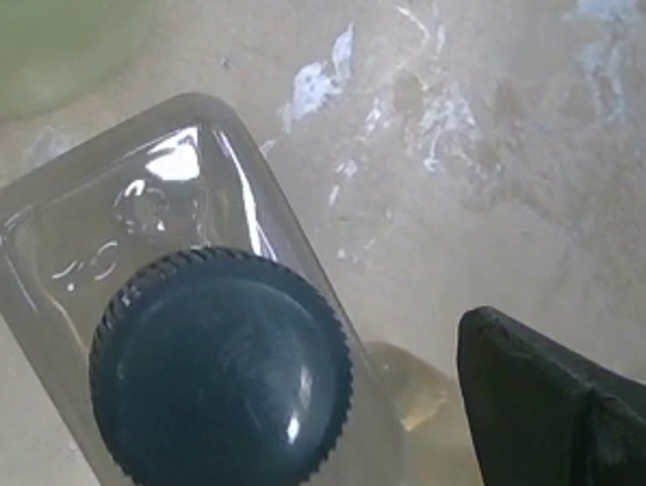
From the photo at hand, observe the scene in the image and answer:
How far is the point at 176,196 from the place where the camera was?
12.0 centimetres

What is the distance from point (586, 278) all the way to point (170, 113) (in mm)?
242

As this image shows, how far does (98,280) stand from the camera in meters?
0.116

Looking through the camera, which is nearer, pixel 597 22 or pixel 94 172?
pixel 94 172

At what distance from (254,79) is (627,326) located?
0.170 meters

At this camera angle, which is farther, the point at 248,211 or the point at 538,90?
the point at 538,90

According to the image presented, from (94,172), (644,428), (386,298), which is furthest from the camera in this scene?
(386,298)

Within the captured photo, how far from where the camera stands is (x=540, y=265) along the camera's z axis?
0.327 meters

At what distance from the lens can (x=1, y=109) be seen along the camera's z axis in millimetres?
241

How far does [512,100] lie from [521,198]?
0.117ft

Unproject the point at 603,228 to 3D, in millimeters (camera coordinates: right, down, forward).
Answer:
(103, -5, 333)

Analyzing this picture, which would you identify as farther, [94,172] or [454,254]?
[454,254]

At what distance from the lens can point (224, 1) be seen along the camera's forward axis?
0.286m

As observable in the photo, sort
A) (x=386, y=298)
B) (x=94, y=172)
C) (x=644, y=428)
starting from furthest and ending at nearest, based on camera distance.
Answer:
(x=386, y=298) > (x=94, y=172) > (x=644, y=428)

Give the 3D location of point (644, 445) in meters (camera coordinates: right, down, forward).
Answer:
(0.033, 0.021, 0.093)

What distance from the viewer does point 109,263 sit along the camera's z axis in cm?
11.6

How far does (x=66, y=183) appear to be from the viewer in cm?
11.9

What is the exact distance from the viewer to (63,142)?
0.273 m

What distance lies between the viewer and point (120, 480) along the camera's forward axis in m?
0.122

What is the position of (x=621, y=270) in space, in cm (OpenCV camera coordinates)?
(11.1, 1.0, 33.7)

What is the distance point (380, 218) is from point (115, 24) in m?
0.149

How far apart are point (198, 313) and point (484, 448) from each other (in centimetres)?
6.0
